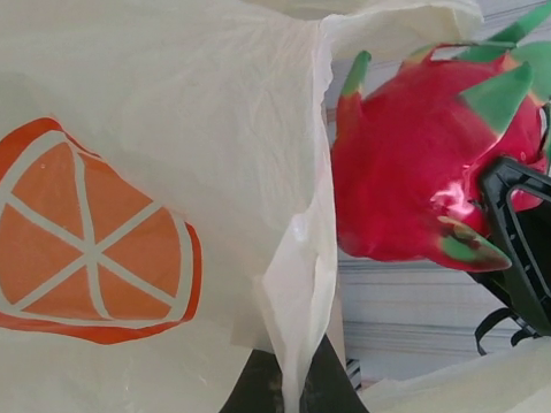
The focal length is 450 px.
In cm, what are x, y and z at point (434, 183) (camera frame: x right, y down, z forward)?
(6.5, -0.9, 18.1)

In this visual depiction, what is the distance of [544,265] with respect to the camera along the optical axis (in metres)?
0.209

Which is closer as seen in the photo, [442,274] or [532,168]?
[532,168]

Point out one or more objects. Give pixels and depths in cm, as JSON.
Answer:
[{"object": "dragon fruit", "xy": [410, 174], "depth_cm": 18.5}]

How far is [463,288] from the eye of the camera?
0.769 metres

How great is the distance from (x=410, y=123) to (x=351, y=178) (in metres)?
0.036

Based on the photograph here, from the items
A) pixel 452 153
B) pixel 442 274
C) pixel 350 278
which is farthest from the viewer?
pixel 350 278

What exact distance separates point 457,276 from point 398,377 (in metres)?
0.219

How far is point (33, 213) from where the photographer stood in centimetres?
18.6

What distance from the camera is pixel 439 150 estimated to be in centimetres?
18.1

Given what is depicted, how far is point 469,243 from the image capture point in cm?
19.1

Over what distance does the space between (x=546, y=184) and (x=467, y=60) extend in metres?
0.064

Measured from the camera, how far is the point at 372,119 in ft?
0.651

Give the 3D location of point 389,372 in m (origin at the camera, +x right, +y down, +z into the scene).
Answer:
(0.210, 0.304, 0.839)

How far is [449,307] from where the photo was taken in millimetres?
781

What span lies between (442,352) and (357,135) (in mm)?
700

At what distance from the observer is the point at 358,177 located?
201mm

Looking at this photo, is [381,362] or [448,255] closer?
[448,255]
